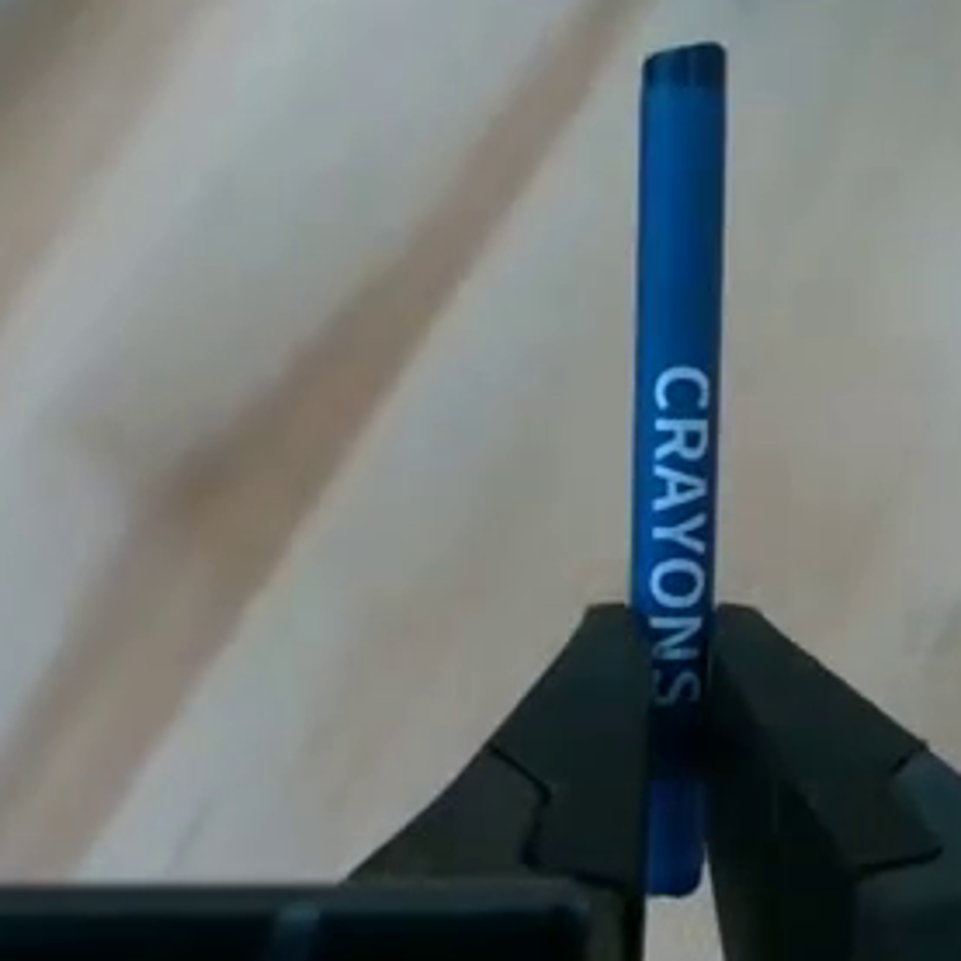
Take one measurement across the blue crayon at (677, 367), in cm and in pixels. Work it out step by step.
Real size ≈ 6.9 cm
Endpoints: (665, 893), (685, 47)
Size in pixels = √((685 − 665)² + (893 − 47)²) = 846 px
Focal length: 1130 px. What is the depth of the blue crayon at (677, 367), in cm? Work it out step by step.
Distance = focal length × real size ÷ size in pixels = 1130 × 6.9 ÷ 846 = 9.2 cm
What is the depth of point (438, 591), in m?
0.168
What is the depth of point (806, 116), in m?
0.175
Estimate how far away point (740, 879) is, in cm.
7.7
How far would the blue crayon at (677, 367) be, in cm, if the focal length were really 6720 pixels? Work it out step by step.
Distance = focal length × real size ÷ size in pixels = 6720 × 6.9 ÷ 846 = 54.8 cm
